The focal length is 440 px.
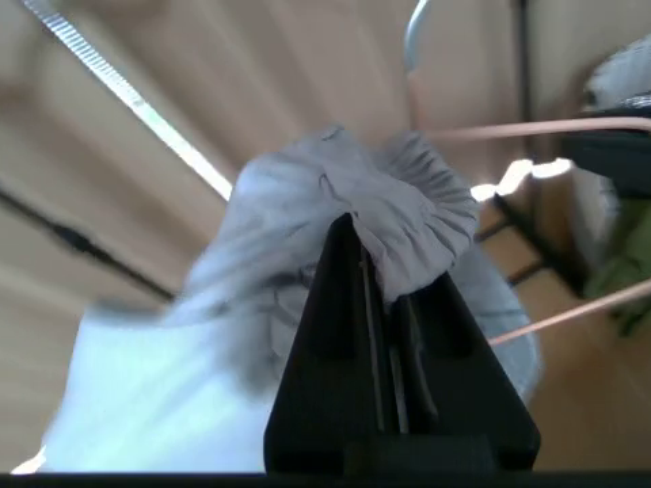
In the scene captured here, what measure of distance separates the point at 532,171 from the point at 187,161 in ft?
3.19

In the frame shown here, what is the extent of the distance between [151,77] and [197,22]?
109mm

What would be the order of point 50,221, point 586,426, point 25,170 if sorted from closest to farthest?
point 50,221 < point 25,170 < point 586,426

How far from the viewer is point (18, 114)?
66.6 centimetres

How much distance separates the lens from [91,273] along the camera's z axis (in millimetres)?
950

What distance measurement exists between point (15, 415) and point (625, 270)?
150.3 cm

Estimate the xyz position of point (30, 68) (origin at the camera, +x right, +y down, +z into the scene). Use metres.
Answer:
(-0.399, -0.238, 0.610)

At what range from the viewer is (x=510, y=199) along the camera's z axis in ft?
4.18

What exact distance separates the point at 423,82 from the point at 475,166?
35.7cm

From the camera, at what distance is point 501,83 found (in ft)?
3.21

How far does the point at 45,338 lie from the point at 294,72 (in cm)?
84.3

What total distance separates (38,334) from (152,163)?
54.4 cm

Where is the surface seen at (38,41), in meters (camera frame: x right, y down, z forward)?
(-0.374, -0.265, 0.587)

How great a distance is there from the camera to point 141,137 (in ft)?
2.46

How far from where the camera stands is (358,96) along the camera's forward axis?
0.86m

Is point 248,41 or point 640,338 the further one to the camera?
point 640,338

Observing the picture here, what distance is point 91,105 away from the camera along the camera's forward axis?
0.68 metres

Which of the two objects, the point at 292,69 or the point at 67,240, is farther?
the point at 292,69

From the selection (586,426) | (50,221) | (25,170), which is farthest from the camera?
(586,426)

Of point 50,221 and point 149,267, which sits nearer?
point 50,221

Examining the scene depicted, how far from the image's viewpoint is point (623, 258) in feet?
2.19

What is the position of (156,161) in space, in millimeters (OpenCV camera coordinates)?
(-303, -148, 805)

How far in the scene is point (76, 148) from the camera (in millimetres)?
742
